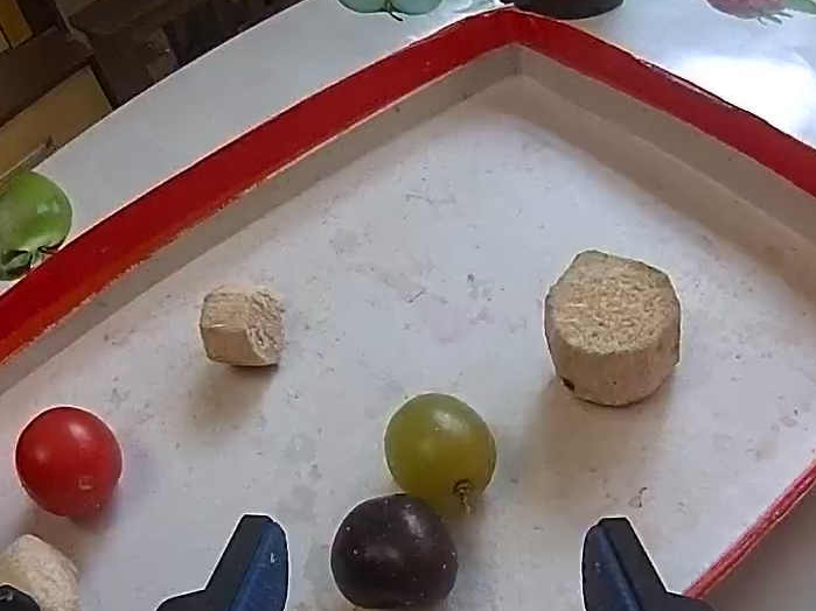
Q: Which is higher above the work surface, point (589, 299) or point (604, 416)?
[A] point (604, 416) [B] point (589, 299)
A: B
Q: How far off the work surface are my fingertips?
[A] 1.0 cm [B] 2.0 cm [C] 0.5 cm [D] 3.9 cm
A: D
